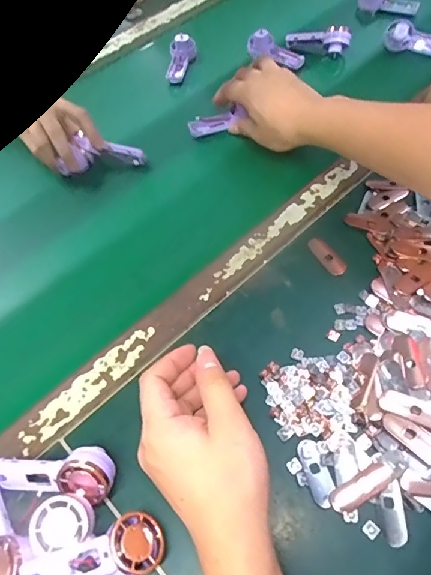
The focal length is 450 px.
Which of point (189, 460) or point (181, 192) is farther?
point (181, 192)

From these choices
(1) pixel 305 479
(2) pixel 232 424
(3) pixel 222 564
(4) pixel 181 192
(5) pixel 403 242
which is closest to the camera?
(3) pixel 222 564

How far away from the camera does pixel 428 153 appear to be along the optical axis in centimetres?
37.6

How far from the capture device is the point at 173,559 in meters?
0.33

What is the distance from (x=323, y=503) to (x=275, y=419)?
0.235ft

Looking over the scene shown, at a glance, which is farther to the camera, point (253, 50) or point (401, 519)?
point (253, 50)

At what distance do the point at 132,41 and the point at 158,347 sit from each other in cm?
52.0

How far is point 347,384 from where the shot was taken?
15.23 inches

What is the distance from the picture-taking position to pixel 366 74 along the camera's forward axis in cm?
65.5

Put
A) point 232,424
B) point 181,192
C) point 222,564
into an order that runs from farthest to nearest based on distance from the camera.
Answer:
point 181,192 > point 232,424 > point 222,564

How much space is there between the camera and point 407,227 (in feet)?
1.54

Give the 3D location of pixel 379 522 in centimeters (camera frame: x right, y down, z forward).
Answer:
(12.1, 17.4, 33.5)

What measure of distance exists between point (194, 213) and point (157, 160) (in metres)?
0.08

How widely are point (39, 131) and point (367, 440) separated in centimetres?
47.8

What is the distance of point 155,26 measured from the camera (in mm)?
718

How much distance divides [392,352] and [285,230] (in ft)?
0.55

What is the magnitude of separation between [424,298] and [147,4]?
68.1cm

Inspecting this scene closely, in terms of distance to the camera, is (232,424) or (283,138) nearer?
(232,424)

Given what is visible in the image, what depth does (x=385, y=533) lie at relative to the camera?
0.33 meters

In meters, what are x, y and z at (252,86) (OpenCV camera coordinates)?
(0.041, -0.224, 0.502)

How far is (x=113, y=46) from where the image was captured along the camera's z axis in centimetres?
70.2

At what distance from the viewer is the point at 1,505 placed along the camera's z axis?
335 mm

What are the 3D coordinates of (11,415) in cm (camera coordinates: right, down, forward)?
(-27.0, 16.9, 59.5)
